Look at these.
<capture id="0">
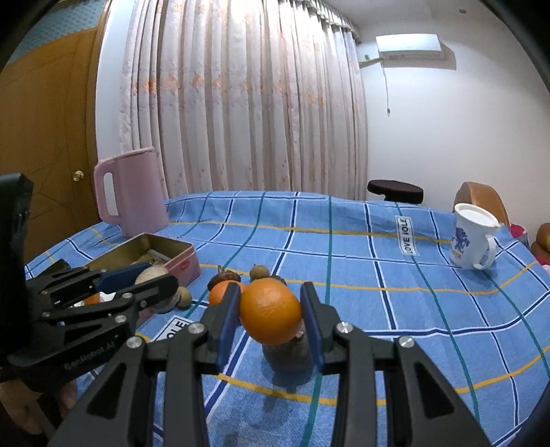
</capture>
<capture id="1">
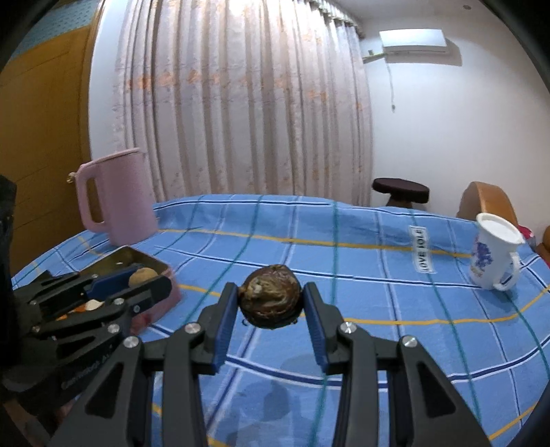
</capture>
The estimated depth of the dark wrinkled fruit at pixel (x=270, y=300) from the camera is 109 millimeters.
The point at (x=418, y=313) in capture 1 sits 188 millimeters from the camera.
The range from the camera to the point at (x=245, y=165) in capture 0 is 1342 millimeters.
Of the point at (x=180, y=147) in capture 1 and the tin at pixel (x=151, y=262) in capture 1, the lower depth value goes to the tin at pixel (x=151, y=262) in capture 1.
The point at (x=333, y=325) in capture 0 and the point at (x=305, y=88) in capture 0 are 1873 millimeters apart.
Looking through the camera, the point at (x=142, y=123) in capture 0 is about 819 millimeters away.
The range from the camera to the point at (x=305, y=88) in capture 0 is 1433 millimeters.
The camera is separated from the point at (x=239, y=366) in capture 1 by 162 millimeters.
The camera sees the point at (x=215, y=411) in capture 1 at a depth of 119 millimeters.
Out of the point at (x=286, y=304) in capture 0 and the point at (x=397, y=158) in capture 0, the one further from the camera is the point at (x=397, y=158) in capture 0.
